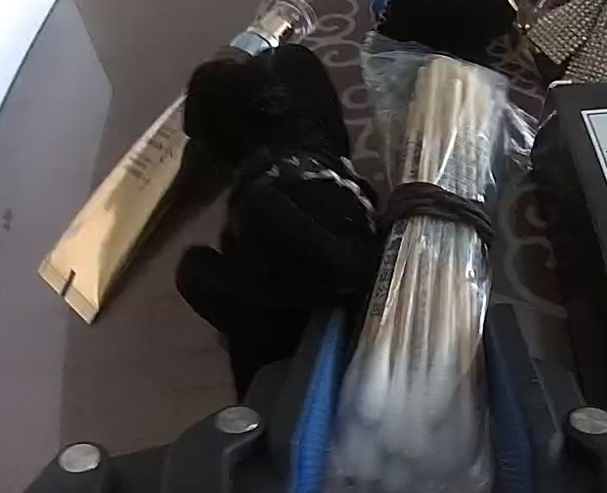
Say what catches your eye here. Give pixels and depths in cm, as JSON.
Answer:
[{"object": "table", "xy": [8, 278], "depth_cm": 18.3}, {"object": "black glove", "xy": [284, 192], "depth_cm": 12.2}]

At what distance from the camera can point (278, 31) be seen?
19.1 centimetres

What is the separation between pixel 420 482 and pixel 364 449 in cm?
1.2

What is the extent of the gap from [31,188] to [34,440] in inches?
4.16

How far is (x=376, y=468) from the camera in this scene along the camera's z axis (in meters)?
0.092

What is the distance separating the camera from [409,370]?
0.096m

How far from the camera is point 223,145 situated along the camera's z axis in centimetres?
15.8

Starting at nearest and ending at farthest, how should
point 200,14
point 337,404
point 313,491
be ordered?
point 313,491 → point 337,404 → point 200,14

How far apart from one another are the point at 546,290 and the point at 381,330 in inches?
2.82

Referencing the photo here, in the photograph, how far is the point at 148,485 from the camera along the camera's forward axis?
0.076 metres

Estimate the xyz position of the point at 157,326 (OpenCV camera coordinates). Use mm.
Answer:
(-46, 25, 163)

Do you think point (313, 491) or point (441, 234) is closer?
point (313, 491)

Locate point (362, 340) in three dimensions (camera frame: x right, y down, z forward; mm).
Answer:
(11, 19, 104)

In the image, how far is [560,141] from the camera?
12.5 cm

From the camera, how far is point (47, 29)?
0.275 m

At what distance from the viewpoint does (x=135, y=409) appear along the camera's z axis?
149 millimetres

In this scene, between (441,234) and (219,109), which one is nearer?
(441,234)

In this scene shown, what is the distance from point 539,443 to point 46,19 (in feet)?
1.093
